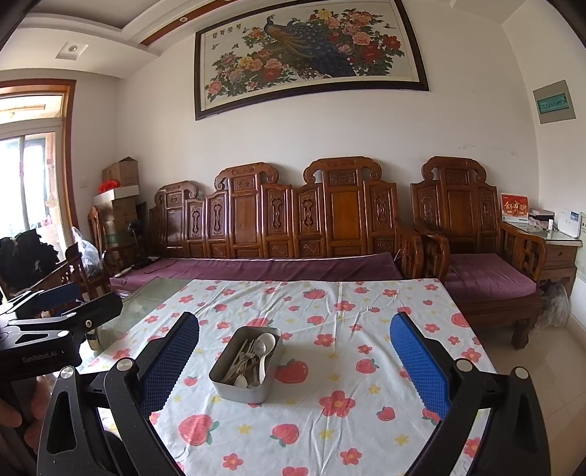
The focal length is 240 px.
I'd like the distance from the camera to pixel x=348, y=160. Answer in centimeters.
147

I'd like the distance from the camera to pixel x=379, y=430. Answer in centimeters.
29

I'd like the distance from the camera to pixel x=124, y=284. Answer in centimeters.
137

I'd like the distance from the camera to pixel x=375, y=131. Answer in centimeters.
141

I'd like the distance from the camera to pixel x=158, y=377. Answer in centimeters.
7

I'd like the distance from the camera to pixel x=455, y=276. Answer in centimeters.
95

